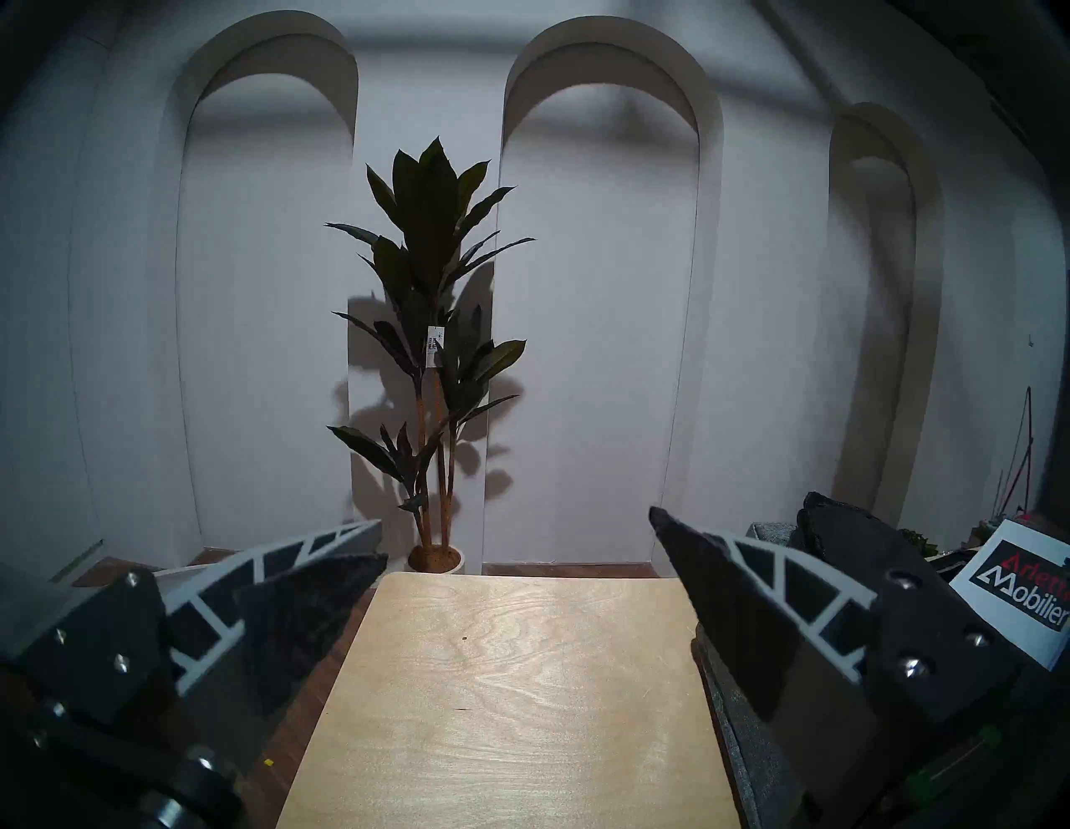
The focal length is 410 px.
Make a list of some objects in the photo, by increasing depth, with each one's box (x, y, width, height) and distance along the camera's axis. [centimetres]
1. white printed sign: [425, 326, 20, 42], 123.0 cm
2. green potted plant: [327, 138, 206, 434], 127.2 cm

